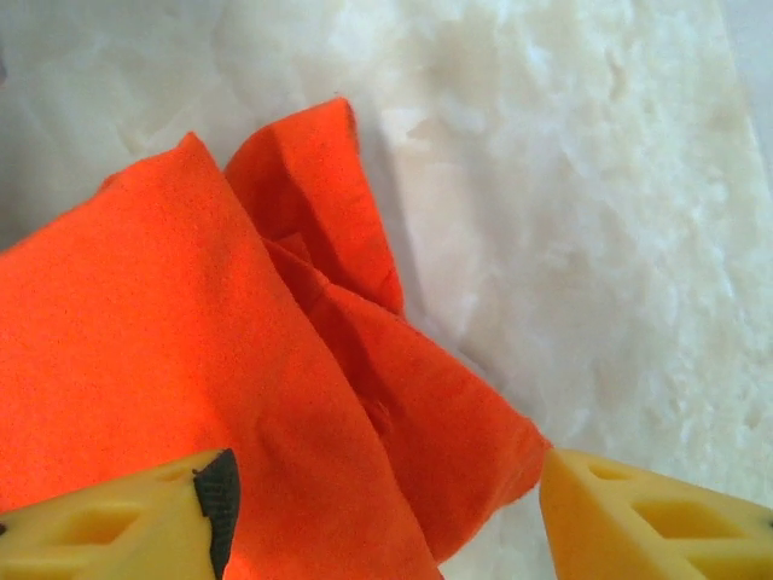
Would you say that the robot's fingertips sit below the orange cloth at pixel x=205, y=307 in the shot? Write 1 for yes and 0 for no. 1
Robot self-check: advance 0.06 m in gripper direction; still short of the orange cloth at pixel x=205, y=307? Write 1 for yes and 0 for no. 0
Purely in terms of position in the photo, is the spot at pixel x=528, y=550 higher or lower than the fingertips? lower
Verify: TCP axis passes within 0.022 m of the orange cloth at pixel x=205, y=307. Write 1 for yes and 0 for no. 0
